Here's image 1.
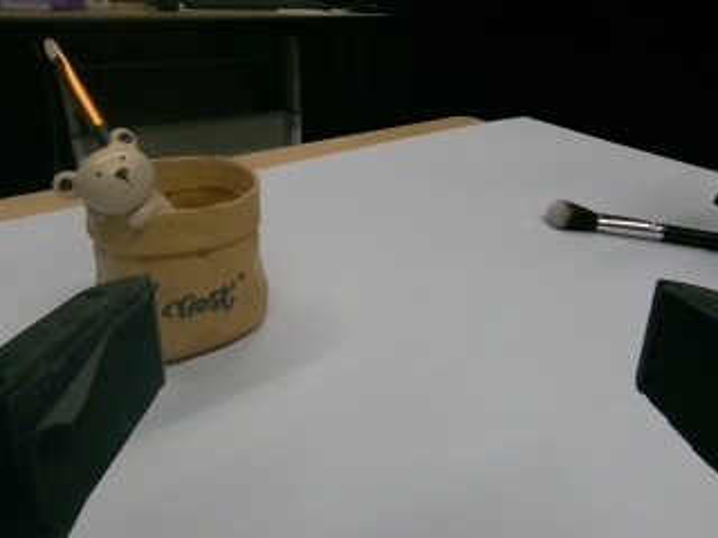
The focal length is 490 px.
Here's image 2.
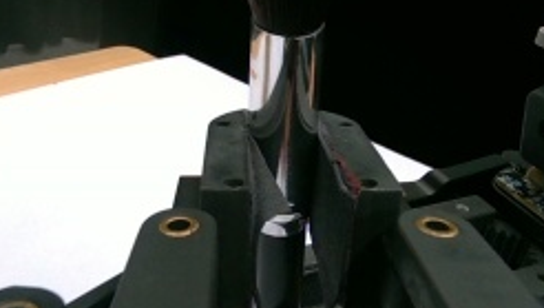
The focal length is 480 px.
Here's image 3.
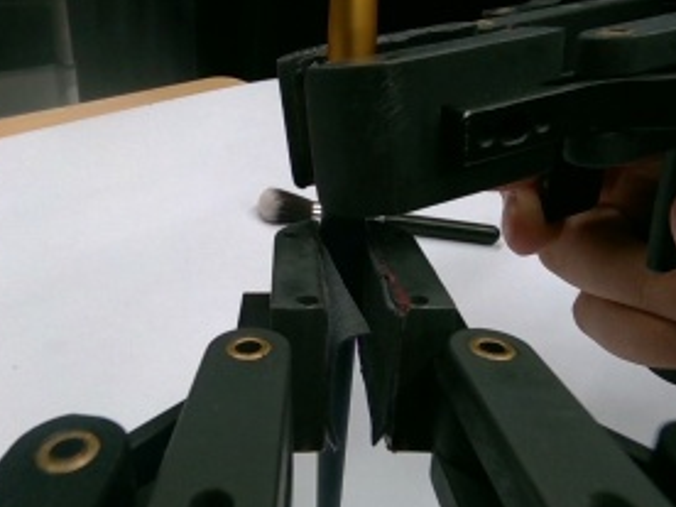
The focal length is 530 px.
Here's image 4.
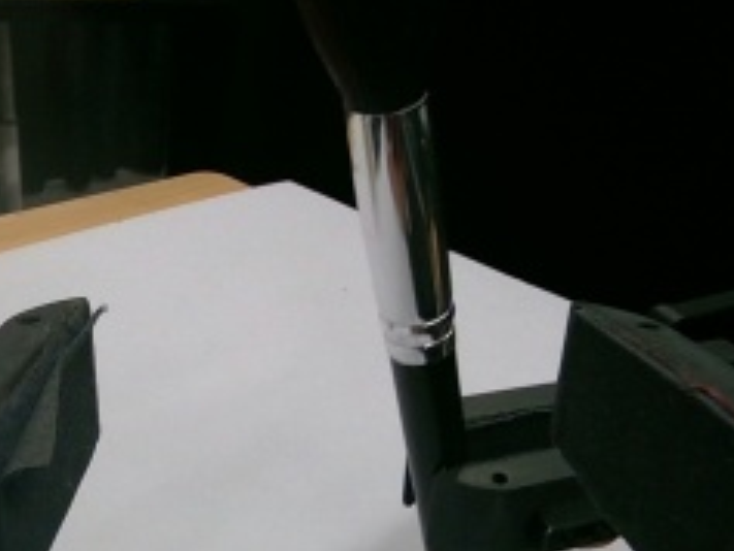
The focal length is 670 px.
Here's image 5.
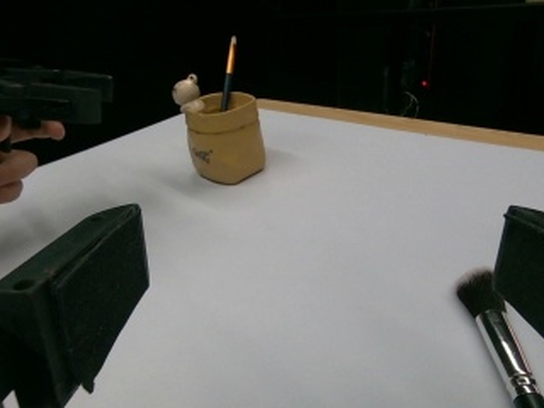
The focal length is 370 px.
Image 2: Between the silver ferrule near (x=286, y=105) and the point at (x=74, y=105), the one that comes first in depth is the silver ferrule near (x=286, y=105).
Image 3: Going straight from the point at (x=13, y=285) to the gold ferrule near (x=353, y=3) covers twenty-four centimetres.
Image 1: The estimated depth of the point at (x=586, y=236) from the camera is thirty-six centimetres.
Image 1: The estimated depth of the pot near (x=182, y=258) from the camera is twenty centimetres.
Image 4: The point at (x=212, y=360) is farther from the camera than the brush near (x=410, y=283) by twenty-five centimetres.
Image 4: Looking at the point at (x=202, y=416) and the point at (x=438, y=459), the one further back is the point at (x=202, y=416).
